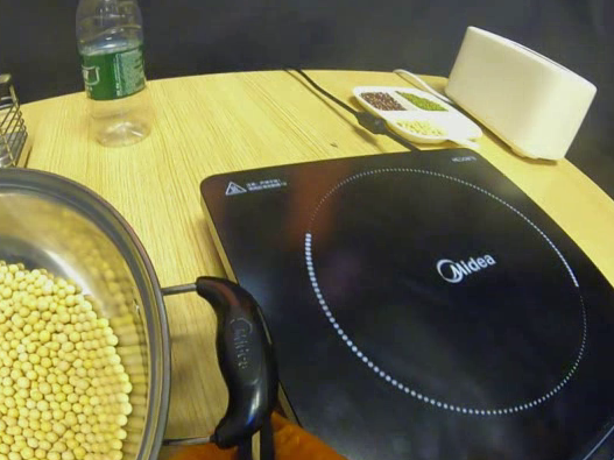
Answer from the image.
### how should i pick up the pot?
by its black handles, keeping it level

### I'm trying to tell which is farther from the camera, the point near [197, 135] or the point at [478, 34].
the point at [478, 34]

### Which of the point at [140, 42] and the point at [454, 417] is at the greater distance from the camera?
the point at [140, 42]

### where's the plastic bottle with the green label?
it's standing on the wooden table, behind the pot.

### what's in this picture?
a pot of yellow beans next to a black midea induction cooktop on a light wooden table, with a plastic bottle, a divided dish of beans and a white appliance behind.

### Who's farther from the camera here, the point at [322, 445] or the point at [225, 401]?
the point at [225, 401]

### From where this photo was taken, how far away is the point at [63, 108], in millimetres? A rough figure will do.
388 mm

